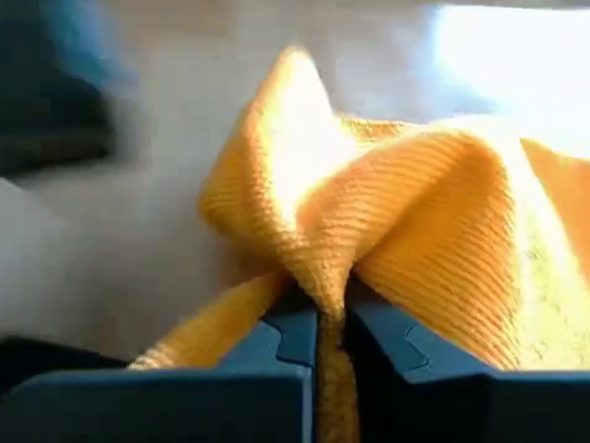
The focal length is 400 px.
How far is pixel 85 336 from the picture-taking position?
0.104 meters

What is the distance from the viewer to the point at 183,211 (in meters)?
0.131

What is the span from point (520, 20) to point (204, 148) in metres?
0.232

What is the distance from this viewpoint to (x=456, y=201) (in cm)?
10.4

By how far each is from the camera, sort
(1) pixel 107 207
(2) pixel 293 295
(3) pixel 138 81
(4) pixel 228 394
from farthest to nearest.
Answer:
1. (3) pixel 138 81
2. (1) pixel 107 207
3. (2) pixel 293 295
4. (4) pixel 228 394

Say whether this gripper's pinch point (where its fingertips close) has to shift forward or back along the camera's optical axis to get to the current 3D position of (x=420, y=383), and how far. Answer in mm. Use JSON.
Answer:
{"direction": "back", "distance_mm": 59}

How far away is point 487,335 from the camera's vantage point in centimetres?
9.1

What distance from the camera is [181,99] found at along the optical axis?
0.161 meters

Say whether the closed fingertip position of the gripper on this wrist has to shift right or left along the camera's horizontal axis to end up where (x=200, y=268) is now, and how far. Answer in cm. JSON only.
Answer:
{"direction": "left", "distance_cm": 4.0}

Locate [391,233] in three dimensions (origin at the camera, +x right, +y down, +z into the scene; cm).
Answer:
(2.5, 0.3, 10.3)

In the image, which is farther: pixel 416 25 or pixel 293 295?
pixel 416 25

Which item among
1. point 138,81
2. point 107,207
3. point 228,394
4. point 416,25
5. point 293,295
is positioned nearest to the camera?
point 228,394

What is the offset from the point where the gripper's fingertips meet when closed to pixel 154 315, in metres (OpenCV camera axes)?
(-0.050, 0.007, 0.001)

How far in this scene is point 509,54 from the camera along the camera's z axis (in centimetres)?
22.6

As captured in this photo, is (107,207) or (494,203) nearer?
(494,203)

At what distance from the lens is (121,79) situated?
16.2cm

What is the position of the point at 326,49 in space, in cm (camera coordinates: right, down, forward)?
(1.6, -8.6, 19.8)

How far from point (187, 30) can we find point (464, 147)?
14.6cm

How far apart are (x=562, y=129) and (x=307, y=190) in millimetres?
158

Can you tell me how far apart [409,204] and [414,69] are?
0.410ft

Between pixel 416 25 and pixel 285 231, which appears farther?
pixel 416 25

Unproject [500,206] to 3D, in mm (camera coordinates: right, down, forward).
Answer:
(54, -4, 102)

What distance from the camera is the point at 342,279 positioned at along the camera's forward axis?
0.089 meters

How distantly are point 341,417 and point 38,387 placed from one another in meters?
0.058

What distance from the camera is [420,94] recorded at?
19.0cm

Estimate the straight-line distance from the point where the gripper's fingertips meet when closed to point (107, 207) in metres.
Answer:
0.077
